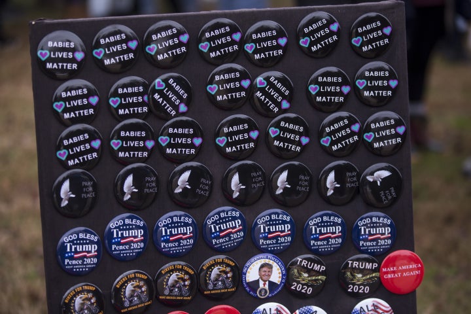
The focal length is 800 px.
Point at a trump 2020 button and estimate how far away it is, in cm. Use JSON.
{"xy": [126, 237], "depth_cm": 95.3}
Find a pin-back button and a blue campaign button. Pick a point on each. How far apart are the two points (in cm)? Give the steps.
Pin-back button: at (74, 193), depth: about 94.3 cm
Blue campaign button: at (79, 251), depth: about 94.8 cm
Offset across the image: about 6.9 cm
Depth offset = 94.8 - 94.3 = 0.5 cm
Straight-line distance = sqrt(offset across the image^2 + depth offset^2) = sqrt(6.9^2 + 0.5^2) = 6.9 cm
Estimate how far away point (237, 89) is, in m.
0.958
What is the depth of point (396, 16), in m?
0.977
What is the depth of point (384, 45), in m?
0.973
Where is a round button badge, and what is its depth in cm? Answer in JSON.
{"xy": [61, 54], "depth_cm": 92.9}
